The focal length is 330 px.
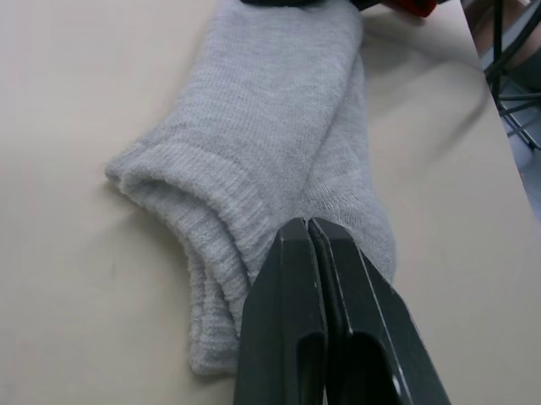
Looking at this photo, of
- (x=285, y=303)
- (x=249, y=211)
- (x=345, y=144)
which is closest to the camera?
(x=285, y=303)

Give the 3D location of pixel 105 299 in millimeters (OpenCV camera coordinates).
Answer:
(-46, 28, 93)

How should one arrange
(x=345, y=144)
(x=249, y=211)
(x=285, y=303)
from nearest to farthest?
(x=285, y=303), (x=249, y=211), (x=345, y=144)

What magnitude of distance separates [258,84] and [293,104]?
15 millimetres

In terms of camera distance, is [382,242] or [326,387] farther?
[382,242]

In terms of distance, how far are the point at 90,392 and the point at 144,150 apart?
0.065 meters

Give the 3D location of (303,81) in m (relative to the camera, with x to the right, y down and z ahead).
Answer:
(0.014, -0.048, 0.133)

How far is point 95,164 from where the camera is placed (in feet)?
0.378

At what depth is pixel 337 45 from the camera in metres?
0.152

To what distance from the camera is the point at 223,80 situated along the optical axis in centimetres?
12.2

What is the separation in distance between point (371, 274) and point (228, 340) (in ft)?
0.128

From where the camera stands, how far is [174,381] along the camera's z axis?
0.087 meters

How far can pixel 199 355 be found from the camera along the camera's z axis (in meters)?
0.082

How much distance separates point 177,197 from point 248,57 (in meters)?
0.076

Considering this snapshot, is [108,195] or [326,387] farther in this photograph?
[108,195]

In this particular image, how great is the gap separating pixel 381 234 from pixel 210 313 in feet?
0.198

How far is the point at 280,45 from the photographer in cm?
14.7

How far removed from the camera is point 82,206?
0.106 metres

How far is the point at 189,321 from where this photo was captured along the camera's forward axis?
0.094 metres

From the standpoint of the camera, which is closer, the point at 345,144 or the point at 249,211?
the point at 249,211

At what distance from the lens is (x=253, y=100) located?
0.117 m

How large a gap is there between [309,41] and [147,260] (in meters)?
0.118

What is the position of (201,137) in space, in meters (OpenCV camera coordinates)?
(-0.019, -0.018, 0.096)
